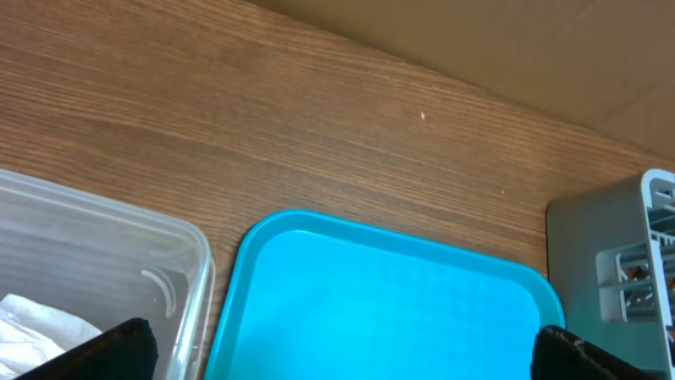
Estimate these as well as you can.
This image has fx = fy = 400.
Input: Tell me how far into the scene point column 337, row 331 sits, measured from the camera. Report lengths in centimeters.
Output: 31.6 centimeters.
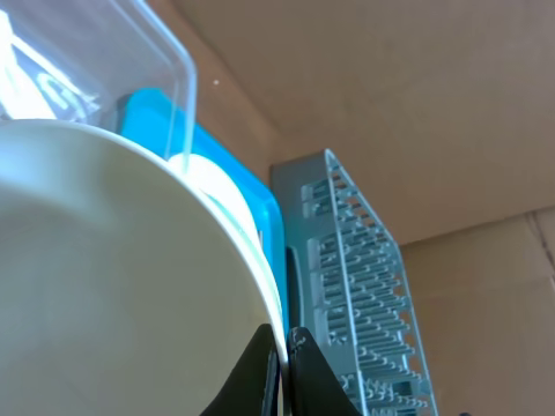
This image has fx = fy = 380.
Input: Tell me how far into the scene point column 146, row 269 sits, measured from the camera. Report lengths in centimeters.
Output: 12.1 centimeters.
